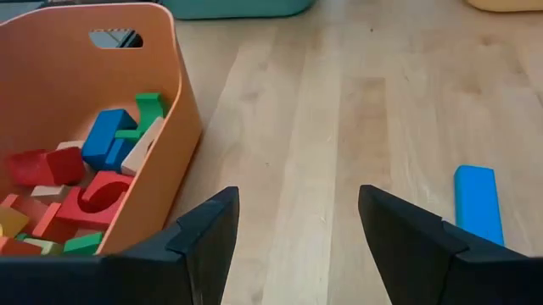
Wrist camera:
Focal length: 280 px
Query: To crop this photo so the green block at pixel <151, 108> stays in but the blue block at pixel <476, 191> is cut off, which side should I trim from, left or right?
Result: right
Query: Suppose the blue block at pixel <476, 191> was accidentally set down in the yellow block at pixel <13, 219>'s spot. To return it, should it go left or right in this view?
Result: right
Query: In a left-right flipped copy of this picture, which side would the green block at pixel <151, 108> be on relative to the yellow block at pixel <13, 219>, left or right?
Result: left
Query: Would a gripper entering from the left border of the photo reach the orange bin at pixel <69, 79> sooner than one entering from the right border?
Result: yes
